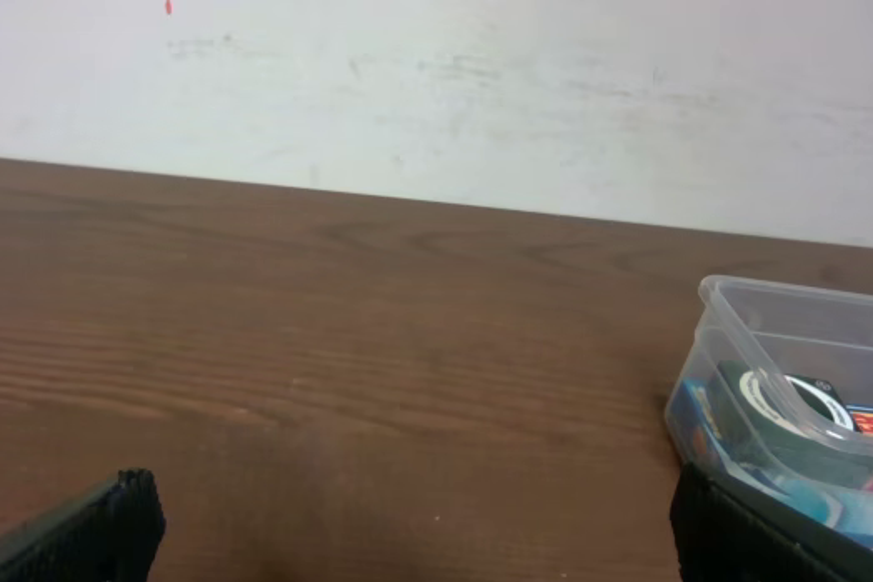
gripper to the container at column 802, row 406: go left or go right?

Right, judging by the image.

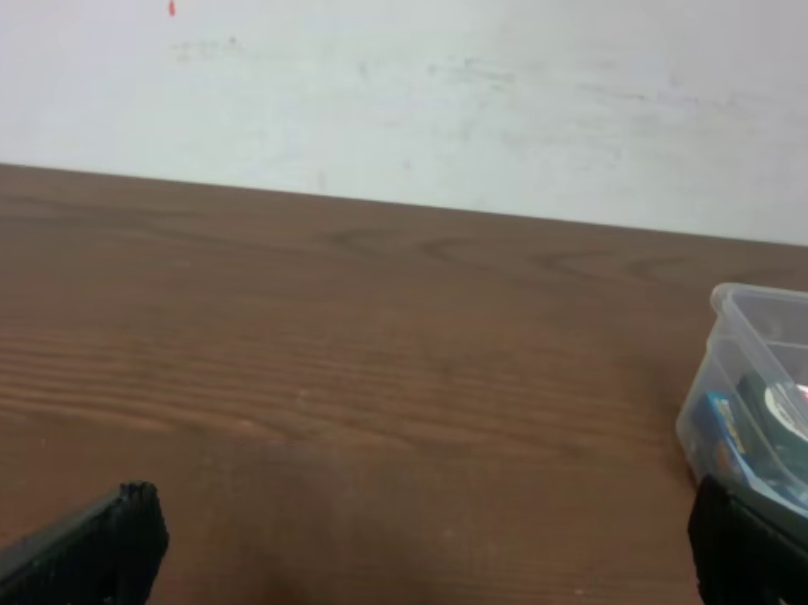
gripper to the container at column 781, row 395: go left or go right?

Right, judging by the image.

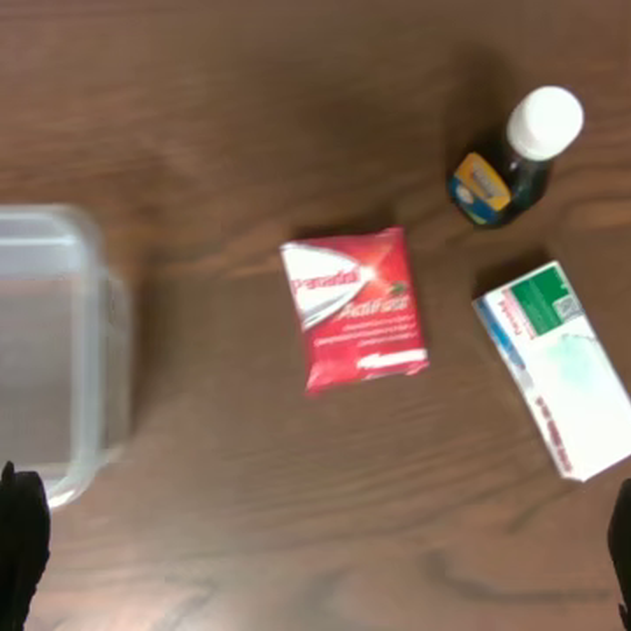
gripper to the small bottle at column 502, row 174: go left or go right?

Right, judging by the image.

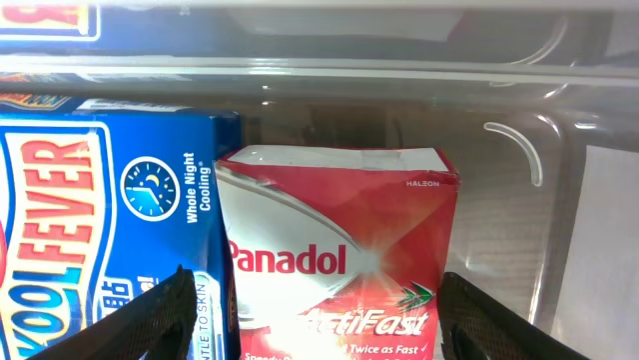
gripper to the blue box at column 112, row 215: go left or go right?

Left, judging by the image.

